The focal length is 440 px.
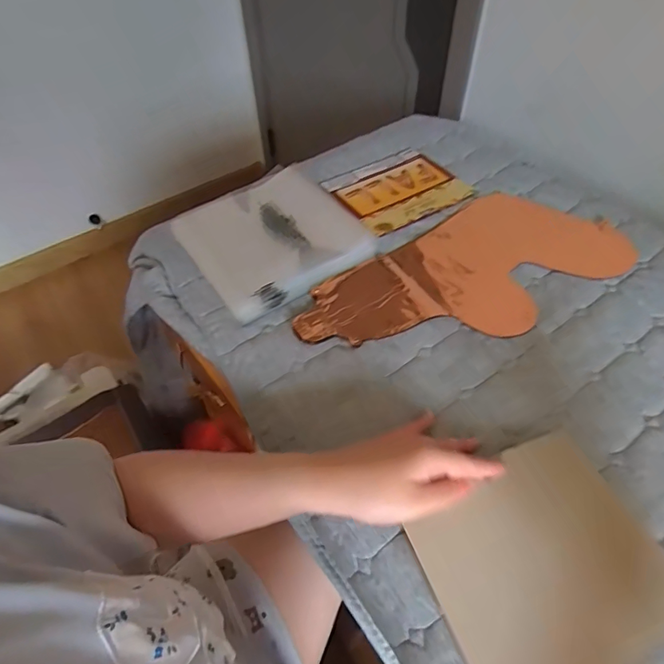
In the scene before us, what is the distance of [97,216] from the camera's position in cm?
151.4

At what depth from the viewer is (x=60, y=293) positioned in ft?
4.786

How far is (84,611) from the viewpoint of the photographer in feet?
0.791

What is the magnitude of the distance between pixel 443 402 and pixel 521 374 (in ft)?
0.319

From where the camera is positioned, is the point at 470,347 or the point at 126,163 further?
the point at 126,163

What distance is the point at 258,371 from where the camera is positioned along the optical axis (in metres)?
0.482

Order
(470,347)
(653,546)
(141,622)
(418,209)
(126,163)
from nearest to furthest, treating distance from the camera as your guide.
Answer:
(141,622), (653,546), (470,347), (418,209), (126,163)

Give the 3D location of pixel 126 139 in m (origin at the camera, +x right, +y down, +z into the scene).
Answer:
(-0.570, -0.532, 1.224)

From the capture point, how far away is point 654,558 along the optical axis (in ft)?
1.203

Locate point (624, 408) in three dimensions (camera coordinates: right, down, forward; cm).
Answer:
(29.8, 7.8, 45.0)

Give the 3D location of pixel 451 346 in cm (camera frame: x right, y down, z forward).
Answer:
(13.6, 1.6, 50.3)

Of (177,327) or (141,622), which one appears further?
(177,327)

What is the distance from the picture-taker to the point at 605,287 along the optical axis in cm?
55.4

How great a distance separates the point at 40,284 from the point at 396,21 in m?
1.337

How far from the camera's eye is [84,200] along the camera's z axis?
1.393 metres

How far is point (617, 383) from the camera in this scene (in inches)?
18.49

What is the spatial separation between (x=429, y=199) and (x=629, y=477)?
0.446 meters

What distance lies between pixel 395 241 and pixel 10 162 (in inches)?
42.87

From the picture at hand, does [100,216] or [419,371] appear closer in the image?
[419,371]

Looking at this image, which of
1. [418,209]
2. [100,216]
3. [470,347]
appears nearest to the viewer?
[470,347]

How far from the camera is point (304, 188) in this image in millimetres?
672

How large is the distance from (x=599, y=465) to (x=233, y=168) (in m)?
1.758

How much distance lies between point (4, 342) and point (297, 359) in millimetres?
1321
